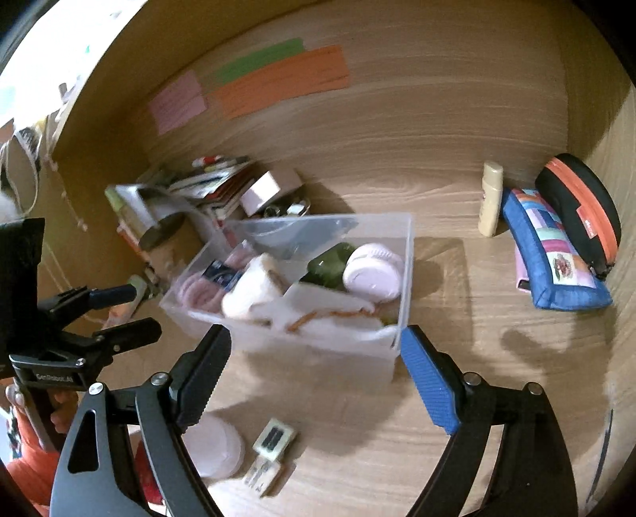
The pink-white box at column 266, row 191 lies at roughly 31.8 centimetres from the camera.
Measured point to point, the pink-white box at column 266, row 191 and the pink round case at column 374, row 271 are 18.8 centimetres apart.
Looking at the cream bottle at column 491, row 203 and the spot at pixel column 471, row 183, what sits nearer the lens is the cream bottle at column 491, row 203.
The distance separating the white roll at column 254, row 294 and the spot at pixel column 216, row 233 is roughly 14.3 centimetres.
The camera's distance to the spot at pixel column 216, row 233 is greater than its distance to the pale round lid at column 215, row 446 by 17.1 centimetres.
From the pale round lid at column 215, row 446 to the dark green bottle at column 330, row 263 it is 22.1 centimetres.
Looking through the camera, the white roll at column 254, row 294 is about 22.3 centimetres away.
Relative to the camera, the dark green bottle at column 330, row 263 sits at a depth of 27.7 centimetres.
